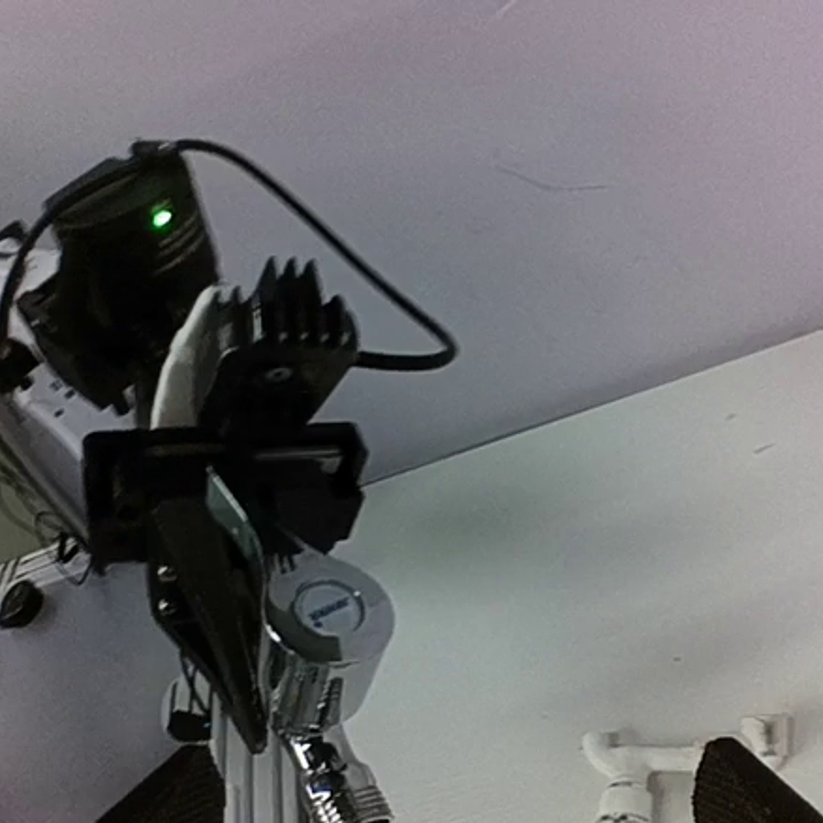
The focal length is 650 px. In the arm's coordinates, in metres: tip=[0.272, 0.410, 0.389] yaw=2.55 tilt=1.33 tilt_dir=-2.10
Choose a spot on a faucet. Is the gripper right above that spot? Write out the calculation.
Faucet: pixel (318, 677)
Spot straight below the gripper: below the image
Gap right in the image ≈ -0.037 m
Gap up in the image ≈ 0.030 m
Image right, in the arm's axes = (cos(yaw), sin(yaw)) = (cos(2.55), sin(2.55)) = (-0.830, 0.558)
Image up, in the arm's axes = (-sin(yaw), cos(yaw)) = (-0.558, -0.830)
Move = gap right × image right + gap up × image up = -0.037 × (-0.830, 0.558) + 0.030 × (-0.558, -0.830) = (0.014, -0.046) m
New position = tip + move = (0.272, 0.410) + (0.014, -0.046) = (0.286, 0.364) m
Distance to move = √(0.014² + (-0.046)²) = 0.048 m
Lined up (within 0.02 m)? 0.048 ≥ 0.02, so no
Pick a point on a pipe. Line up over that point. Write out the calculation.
Pipe: pixel (632, 761)
Spot straight below the gripper: below the image
Gap right in the image ≈ 0.032 m
Gap up in the image ≈ 0.136 m
Image right, in the arm's axes = (cos(yaw), sin(yaw)) = (cos(2.55), sin(2.55)) = (-0.830, 0.558)
Image up, in the arm's axes = (-sin(yaw), cos(yaw)) = (-0.558, -0.830)
Move = gap right × image right + gap up × image up = 0.032 × (-0.830, 0.558) + 0.136 × (-0.558, -0.830) = (-0.102, -0.095) m
New position = tip + move = (0.272, 0.410) + (-0.102, -0.095) = (0.170, 0.315) m
Distance to move = √((-0.102)² + (-0.095)²) = 0.139 m
Already lined up (within 0.02 m)? 0.139 ≥ 0.02, so no
